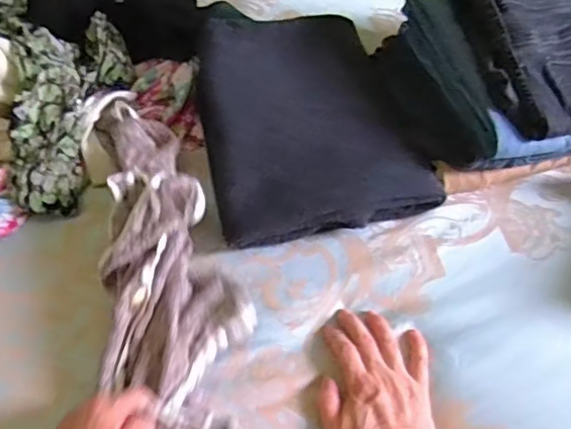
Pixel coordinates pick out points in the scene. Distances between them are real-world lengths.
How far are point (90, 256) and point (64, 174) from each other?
4.75 inches

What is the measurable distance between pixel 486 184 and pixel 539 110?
0.381 ft

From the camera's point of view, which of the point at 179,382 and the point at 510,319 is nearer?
the point at 179,382

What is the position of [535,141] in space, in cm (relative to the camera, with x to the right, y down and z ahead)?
(27.8, -8.2, 66.0)

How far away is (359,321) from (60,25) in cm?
63.3

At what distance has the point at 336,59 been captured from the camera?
2.592ft

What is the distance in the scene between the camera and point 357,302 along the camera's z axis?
635mm

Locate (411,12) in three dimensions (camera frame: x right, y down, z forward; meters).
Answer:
(0.166, -0.265, 0.771)

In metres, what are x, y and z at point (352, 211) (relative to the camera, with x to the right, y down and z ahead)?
(0.075, -0.003, 0.651)

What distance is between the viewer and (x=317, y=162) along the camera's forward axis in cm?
68.8

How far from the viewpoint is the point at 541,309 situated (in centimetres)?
62.8

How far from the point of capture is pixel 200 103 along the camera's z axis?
2.547ft

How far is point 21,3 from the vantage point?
885 mm

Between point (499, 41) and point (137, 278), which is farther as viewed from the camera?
point (499, 41)

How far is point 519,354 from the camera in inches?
23.61

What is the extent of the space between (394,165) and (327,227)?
0.108 m

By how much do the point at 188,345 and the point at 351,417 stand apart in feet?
0.558

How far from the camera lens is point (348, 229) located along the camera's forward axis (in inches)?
26.69

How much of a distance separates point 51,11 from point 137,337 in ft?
1.899

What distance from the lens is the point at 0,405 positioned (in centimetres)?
56.1

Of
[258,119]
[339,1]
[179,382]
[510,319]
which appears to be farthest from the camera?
[339,1]

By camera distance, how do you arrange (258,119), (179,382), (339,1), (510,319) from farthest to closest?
(339,1)
(258,119)
(510,319)
(179,382)

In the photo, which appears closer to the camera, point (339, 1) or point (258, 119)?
point (258, 119)
